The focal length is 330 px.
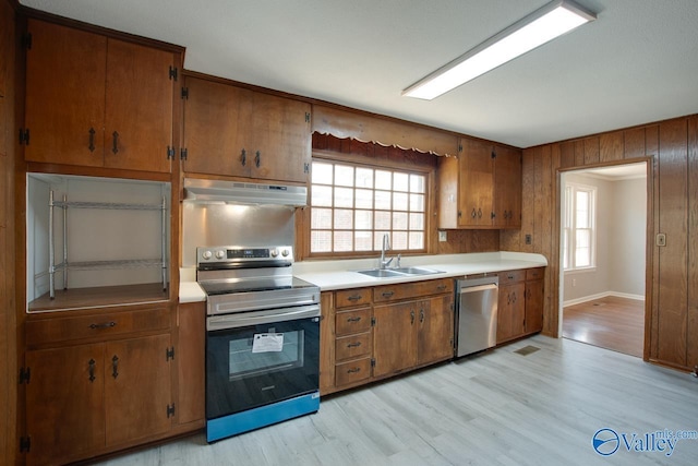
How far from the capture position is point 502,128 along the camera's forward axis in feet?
11.5

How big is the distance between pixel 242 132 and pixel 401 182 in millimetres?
1933

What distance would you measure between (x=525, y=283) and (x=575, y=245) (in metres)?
2.65

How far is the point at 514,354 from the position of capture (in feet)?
11.5

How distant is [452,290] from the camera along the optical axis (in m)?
3.21

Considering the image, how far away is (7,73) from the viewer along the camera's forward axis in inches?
60.6

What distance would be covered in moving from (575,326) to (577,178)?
8.93 ft

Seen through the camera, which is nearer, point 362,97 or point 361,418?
point 361,418

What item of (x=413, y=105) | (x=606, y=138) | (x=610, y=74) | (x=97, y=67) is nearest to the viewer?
(x=97, y=67)

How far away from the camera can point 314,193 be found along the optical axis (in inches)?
124

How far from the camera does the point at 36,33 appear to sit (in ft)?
5.51

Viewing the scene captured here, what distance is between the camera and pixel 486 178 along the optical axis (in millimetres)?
3992

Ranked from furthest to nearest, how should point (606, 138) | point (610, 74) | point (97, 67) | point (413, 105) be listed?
point (606, 138)
point (413, 105)
point (610, 74)
point (97, 67)

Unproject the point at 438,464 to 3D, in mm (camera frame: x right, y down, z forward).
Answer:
(515, 1323, 1870)

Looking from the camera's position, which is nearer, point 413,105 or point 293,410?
point 293,410

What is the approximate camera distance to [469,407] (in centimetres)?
245

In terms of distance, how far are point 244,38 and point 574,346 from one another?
4411 millimetres

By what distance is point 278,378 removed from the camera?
2.24m

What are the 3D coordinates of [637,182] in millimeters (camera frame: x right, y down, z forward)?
(5366, -933, 6078)

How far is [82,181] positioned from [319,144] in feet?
5.97

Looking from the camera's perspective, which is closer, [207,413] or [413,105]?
[207,413]

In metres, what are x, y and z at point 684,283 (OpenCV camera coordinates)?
(3.22, 0.48, 3.13)

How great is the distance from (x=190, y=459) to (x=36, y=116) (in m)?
2.04
